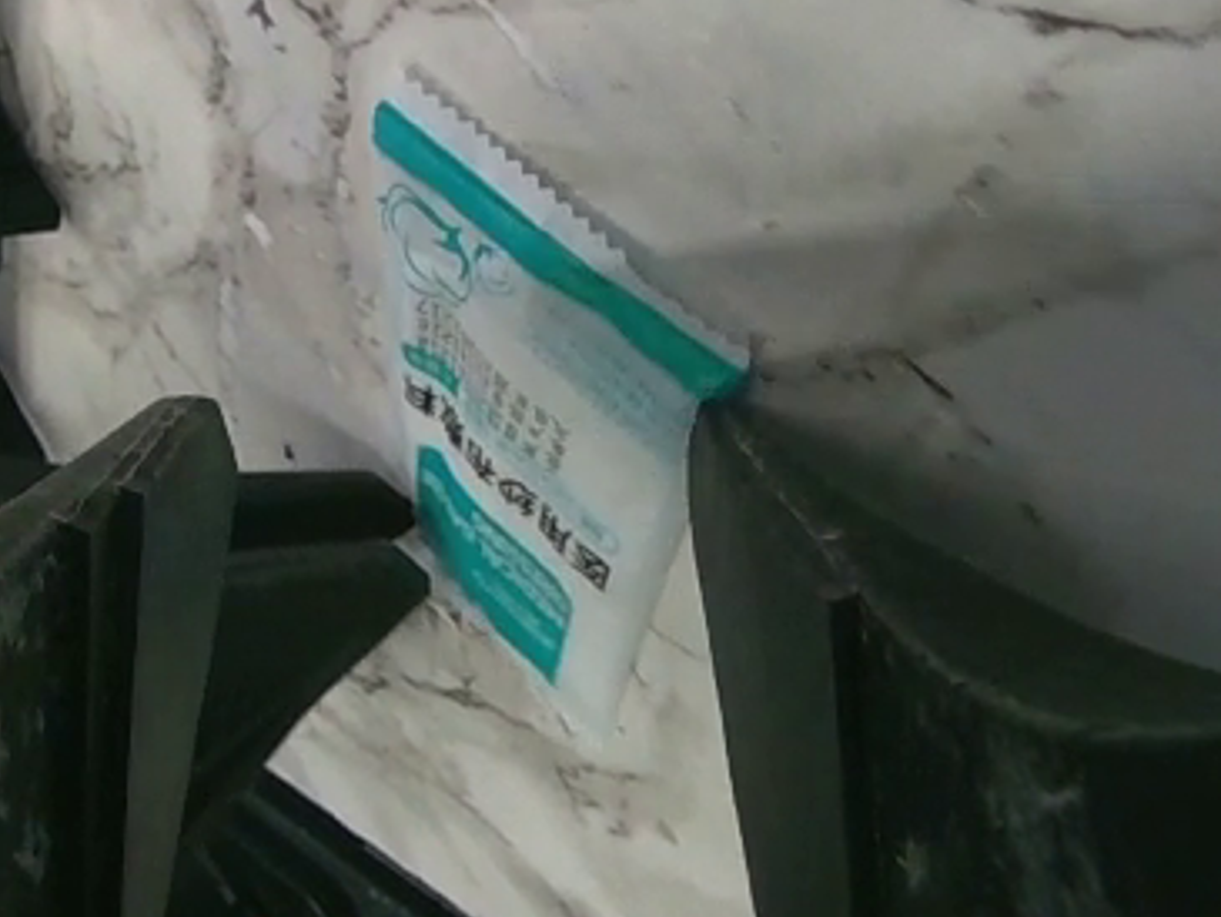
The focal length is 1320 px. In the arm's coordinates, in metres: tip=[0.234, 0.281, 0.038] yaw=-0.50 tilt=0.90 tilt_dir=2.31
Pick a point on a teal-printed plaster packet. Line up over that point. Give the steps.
Teal-printed plaster packet: at (550, 383)
Where the gripper would land: (601, 356)
Offset right in the image: about -0.009 m
Offset up in the image: about -0.011 m
Image right, in the arm's axes = (cos(yaw), sin(yaw)) = (cos(-0.50), sin(-0.50)) = (0.878, -0.479)
Image up, in the arm's axes = (-sin(yaw), cos(yaw)) = (0.479, 0.878)
Move = offset right * image right + offset up * image up = -0.009 * (0.878, -0.479) + (-0.011) * (0.479, 0.878) = (-0.013, -0.005) m
New position = tip + move = (0.234, 0.281) + (-0.013, -0.005) = (0.221, 0.276) m
Distance to move = sqrt((-0.013)^2 + (-0.005)^2) = 0.014 m
Lined up before the move (within 0.02 m)? 0.014 < 0.02, so yes
